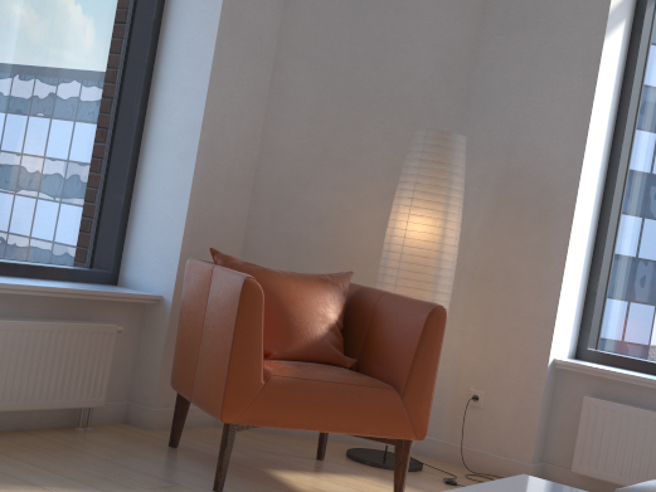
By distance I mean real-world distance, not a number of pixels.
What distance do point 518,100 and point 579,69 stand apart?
0.33 m

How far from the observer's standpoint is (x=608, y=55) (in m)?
5.31

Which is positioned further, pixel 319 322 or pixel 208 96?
pixel 208 96

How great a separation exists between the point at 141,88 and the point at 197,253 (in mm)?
803

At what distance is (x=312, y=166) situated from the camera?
543cm

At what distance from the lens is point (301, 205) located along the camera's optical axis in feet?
17.8

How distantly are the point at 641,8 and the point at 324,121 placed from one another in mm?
1653

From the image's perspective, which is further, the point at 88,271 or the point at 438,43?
the point at 438,43

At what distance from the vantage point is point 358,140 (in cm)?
547

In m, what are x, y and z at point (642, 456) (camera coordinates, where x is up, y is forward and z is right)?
(-0.94, 5.01, 1.41)

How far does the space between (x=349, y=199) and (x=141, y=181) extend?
40.2 inches

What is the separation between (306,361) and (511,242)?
4.77ft

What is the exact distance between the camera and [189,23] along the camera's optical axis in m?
5.08

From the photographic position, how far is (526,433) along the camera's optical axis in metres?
5.26

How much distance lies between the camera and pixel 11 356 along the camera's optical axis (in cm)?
430

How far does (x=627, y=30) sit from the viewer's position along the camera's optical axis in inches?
216

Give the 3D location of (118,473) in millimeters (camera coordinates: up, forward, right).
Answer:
(-832, 4057, -763)

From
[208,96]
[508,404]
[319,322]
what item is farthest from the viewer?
[508,404]

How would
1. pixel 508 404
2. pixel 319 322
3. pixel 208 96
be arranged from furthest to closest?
pixel 508 404, pixel 208 96, pixel 319 322

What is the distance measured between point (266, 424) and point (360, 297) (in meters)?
0.93

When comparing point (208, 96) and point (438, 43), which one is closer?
point (208, 96)

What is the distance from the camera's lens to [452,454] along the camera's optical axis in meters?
5.43

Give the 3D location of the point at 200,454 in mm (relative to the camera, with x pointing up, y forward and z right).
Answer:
(-870, 4635, -530)
